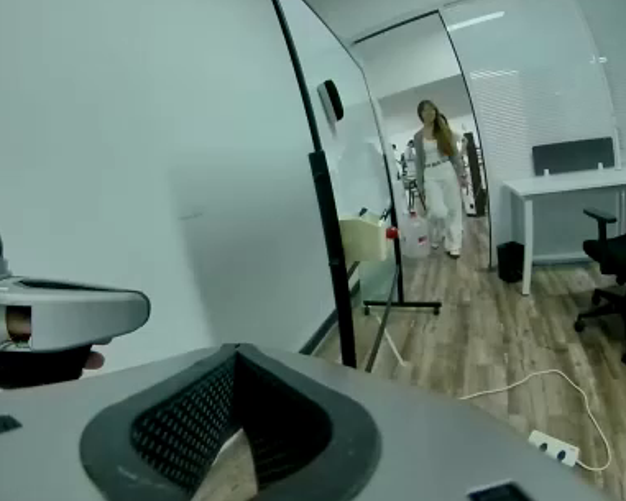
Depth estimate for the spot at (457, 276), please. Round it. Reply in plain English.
The camera is 232 cm from the spot at (457, 276).
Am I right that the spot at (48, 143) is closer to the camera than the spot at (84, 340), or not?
No
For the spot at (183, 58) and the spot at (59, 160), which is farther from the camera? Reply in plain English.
The spot at (183, 58), by depth.
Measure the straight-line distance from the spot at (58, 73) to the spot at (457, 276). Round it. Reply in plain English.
Around 297 cm.
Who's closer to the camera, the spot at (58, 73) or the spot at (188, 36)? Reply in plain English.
It looks like the spot at (58, 73) is nearer.
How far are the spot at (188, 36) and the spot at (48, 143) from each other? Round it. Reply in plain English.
Looks like 83 cm.
